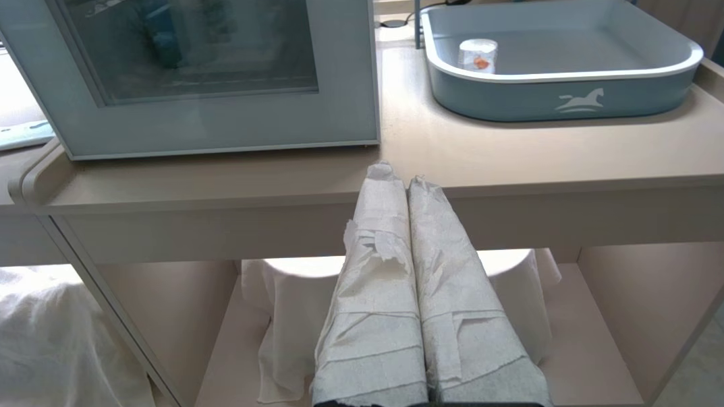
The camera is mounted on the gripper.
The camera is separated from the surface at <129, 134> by 0.512 m.
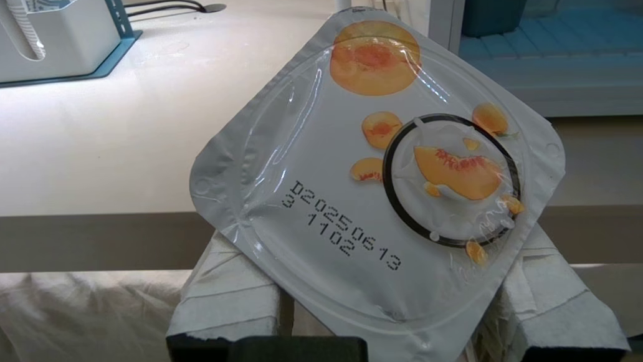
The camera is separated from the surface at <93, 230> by 0.409 m.
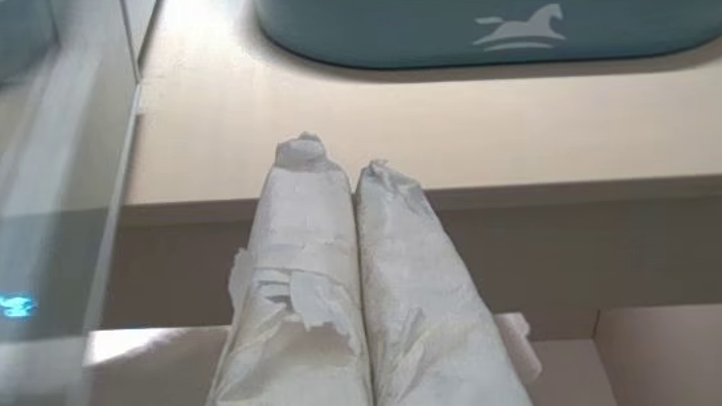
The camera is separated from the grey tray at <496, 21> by 0.548 m.
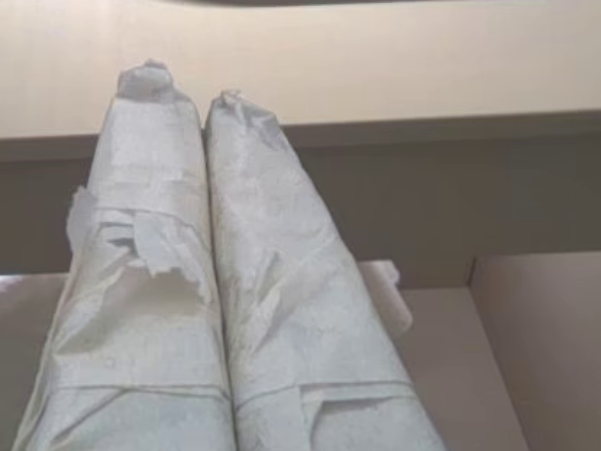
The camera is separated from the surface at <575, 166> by 0.508 m.
